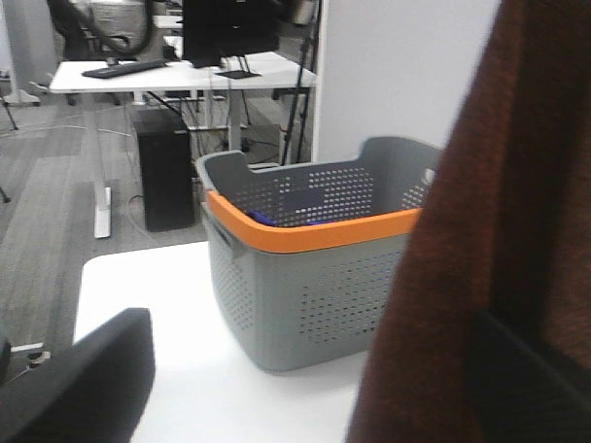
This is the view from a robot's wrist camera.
Q1. What's the forward offset of the perforated grey basket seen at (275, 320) from the fingertips along the tool axis (m)?
A1. About 0.260 m along the axis.

Q2. Looking at the image, how far left or right of the fingertips is the perforated grey basket (m)?
A2. It comes to 0.026 m left.

